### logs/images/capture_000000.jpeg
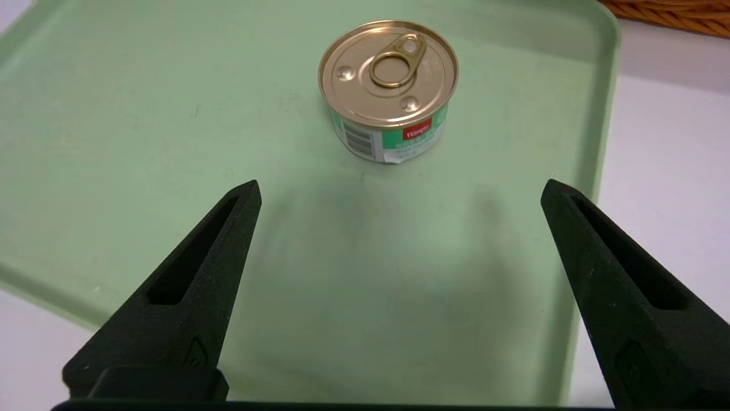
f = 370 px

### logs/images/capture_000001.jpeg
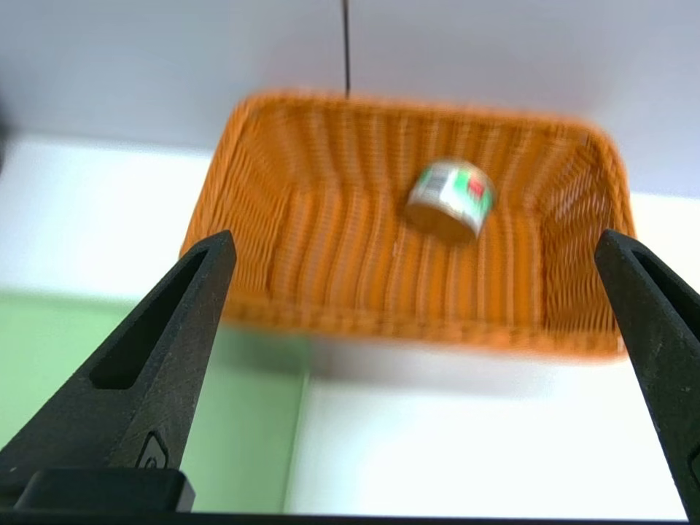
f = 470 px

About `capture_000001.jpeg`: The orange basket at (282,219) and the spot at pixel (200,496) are 220mm apart.
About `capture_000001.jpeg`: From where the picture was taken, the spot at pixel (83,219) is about 437mm away.
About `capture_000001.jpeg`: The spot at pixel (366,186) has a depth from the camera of 429mm.
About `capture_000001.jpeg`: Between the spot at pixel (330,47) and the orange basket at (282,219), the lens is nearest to the spot at pixel (330,47).
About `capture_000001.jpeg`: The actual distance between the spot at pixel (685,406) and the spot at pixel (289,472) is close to 290mm.
